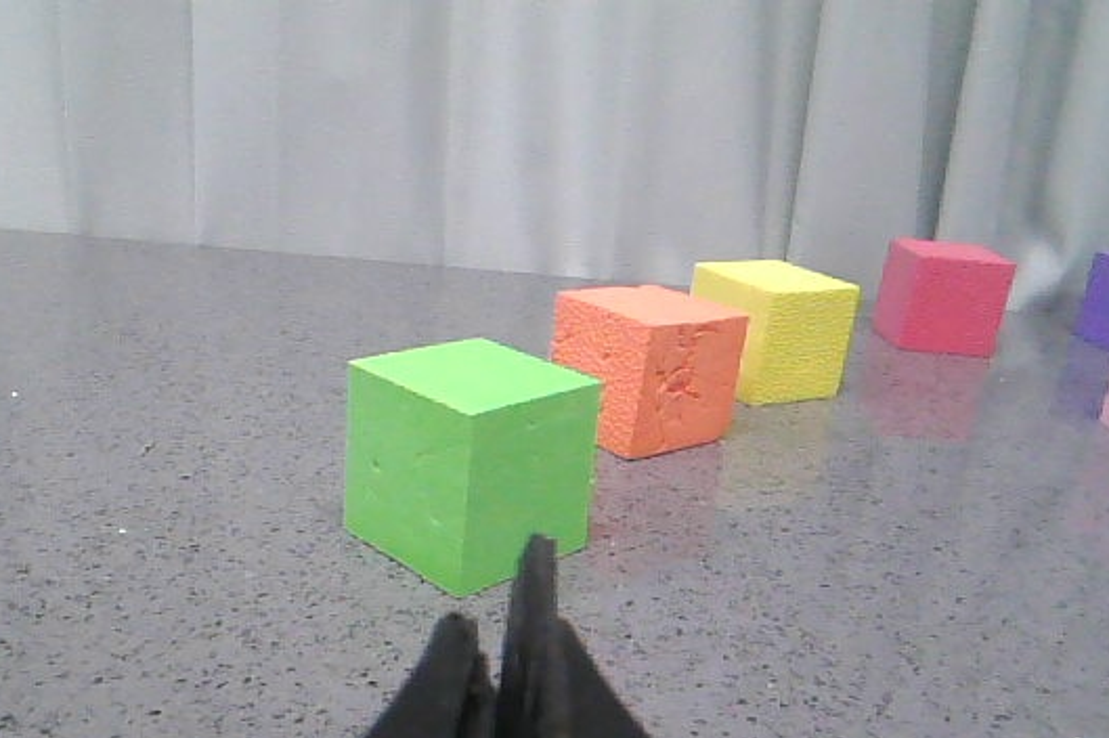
<question>Find the true width of the green cube at pixel (468,435).
A) 2.2 inches
B) 3.2 inches
C) 1.5 inches
D) 1.0 inches</question>
<answer>B</answer>
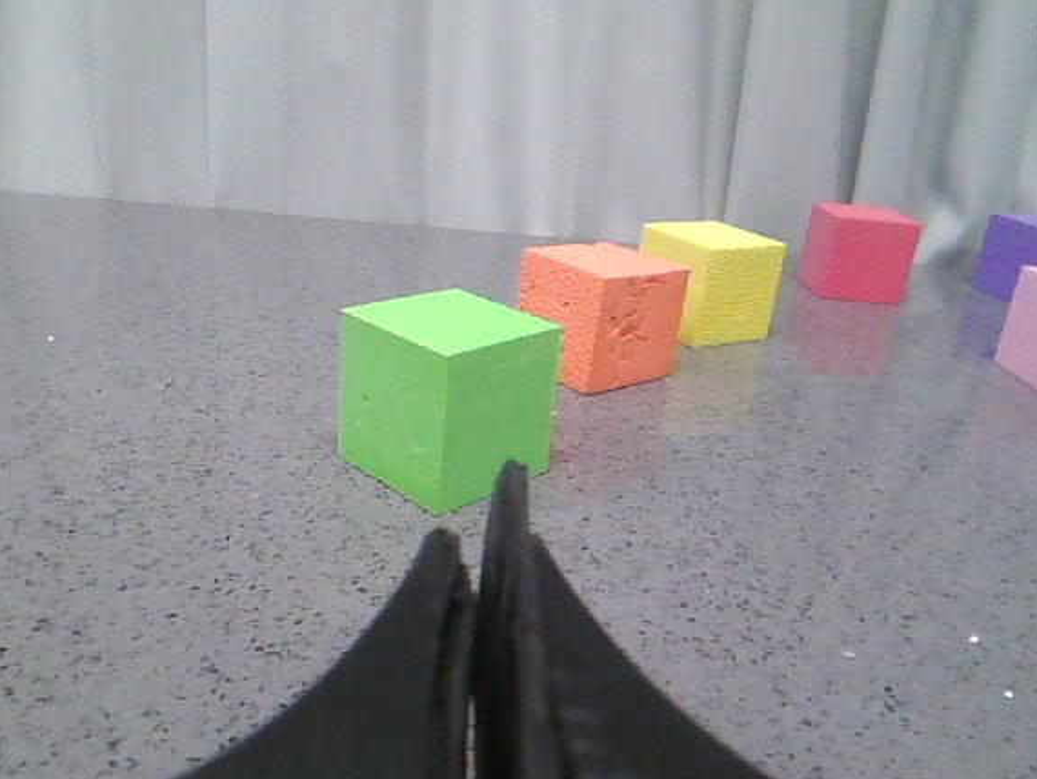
<question>Find the true width of the red cube at pixel (861,246).
A) 2.9 inches
B) 1.6 inches
C) 0.9 inches</question>
<answer>A</answer>
